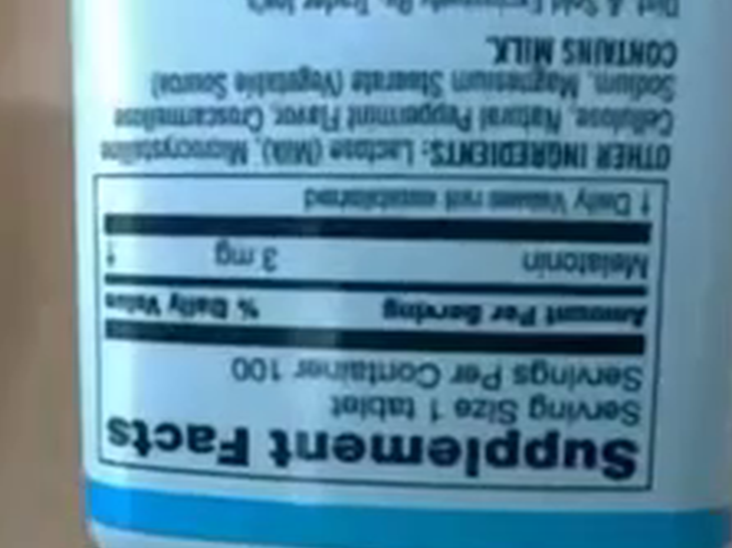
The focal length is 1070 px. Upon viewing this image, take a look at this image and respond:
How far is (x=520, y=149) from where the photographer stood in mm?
66

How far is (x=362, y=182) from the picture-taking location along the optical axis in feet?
0.22

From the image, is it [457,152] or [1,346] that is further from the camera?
[1,346]

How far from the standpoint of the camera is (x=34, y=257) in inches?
6.40

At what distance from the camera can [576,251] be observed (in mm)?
67

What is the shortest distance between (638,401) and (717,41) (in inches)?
0.90

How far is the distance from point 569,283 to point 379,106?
1.6 cm

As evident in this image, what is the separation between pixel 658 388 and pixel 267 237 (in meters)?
0.03

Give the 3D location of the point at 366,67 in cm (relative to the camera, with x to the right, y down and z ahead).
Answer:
(0.0, -1.2, 6.7)

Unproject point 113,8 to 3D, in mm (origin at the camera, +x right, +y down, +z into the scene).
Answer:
(-17, -17, 72)

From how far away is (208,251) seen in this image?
0.228 feet

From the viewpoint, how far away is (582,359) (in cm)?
6.7

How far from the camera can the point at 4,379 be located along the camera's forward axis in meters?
0.17

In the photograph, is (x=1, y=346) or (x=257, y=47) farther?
(x=1, y=346)

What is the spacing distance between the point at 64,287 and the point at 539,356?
0.11 meters

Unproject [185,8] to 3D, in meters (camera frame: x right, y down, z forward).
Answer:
(-0.012, -0.017, 0.069)

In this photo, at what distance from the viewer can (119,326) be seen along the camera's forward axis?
0.238 feet

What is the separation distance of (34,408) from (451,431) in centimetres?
11.4

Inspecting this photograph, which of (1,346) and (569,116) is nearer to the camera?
(569,116)

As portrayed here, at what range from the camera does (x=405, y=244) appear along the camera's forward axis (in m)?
0.07
